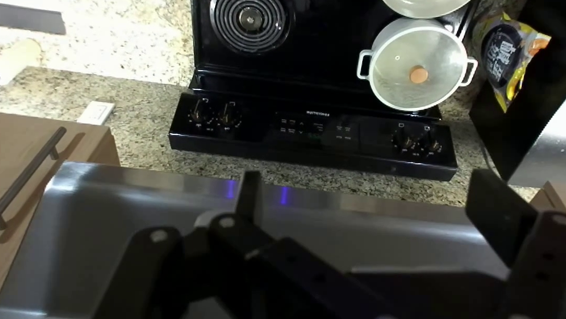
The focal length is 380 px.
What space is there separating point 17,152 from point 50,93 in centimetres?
64.9

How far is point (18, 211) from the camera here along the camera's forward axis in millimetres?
506

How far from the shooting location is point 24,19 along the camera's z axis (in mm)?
1195

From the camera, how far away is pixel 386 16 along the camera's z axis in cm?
99.7

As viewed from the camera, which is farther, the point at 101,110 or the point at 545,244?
the point at 101,110

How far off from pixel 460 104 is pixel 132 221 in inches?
44.66

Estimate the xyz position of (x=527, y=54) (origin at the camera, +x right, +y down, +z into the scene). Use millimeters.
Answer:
(542, -233, 827)

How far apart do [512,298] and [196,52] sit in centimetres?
111.6

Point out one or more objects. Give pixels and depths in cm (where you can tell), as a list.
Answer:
- shiny bag [505, 60]: 89.8 cm
- big black box [539, 95]: 90.5 cm
- black stove [325, 48]: 107.2 cm
- white pot [413, 26]: 91.2 cm
- clear lid [393, 73]

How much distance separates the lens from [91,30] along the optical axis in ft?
3.74

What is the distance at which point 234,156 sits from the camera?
1.02 m

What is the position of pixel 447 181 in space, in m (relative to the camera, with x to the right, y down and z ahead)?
(0.442, 0.058, 1.018)

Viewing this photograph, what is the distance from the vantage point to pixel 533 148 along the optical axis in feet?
3.02

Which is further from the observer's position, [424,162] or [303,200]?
[424,162]

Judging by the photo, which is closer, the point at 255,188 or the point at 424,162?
the point at 255,188

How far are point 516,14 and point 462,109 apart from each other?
0.32 meters

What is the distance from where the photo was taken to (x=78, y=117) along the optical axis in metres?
1.08

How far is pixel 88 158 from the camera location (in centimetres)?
59.0
